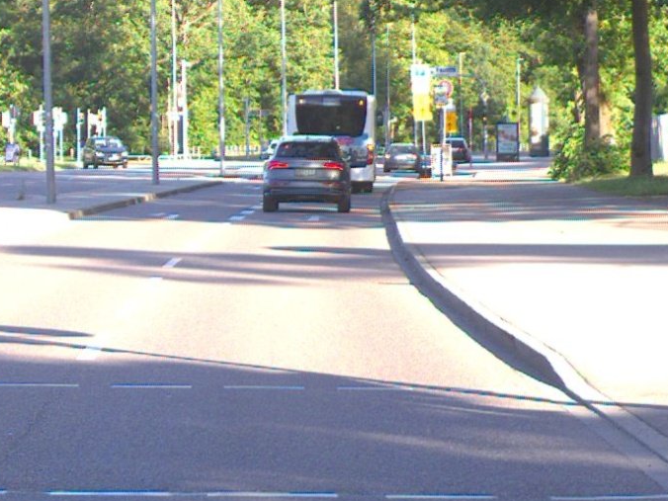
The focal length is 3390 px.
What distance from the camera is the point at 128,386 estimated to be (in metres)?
20.7

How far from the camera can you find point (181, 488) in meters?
14.6

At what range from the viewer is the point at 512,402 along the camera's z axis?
783 inches

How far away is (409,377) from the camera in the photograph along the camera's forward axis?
21805 millimetres

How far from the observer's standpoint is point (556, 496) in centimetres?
1453

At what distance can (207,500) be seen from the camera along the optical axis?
556 inches

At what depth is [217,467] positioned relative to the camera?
15592 millimetres
